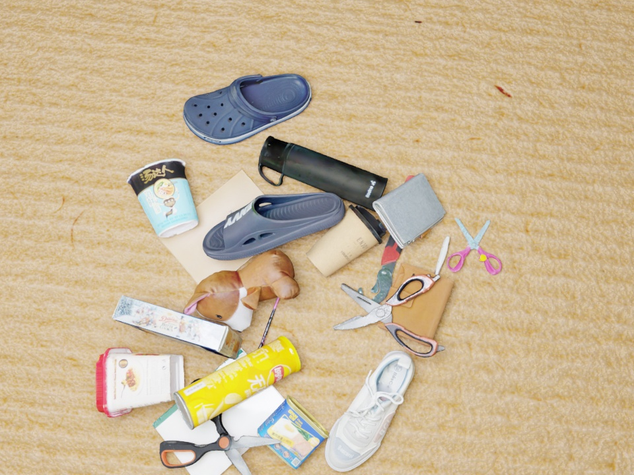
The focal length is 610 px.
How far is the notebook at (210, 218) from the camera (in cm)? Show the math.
Edges: (179, 263), (262, 192)
Real span across the line of sight ≈ 20.9 cm
Span in pixels = sqrt((262 - 179)^2 + (263 - 192)^2) = 109 px
Depth = focal length * real span / span in pixels = 610 * 20.9 / 109 = 117.0 cm
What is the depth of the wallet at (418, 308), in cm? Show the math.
Edges: (427, 270), (406, 328)
Real span across the line of sight ≈ 11.5 cm
Span in pixels = sqrt((427 - 406)^2 + (328 - 270)^2) = 62 px
Depth = focal length * real span / span in pixels = 610 * 11.5 / 62 = 113.1 cm
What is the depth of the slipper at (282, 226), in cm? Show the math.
Edges: (202, 247), (339, 197)
Real span across the line of sight ≈ 26.4 cm
Span in pixels = sqrt((339 - 202)^2 + (247 - 197)^2) = 146 px
Depth = focal length * real span / span in pixels = 610 * 26.4 / 146 = 110.3 cm
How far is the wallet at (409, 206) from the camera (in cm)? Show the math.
Edges: (386, 228), (436, 195)
Real span across the line of sight ≈ 11.3 cm
Span in pixels = sqrt((436 - 386)^2 + (228 - 195)^2) = 60 px
Depth = focal length * real span / span in pixels = 610 * 11.3 / 60 = 114.9 cm
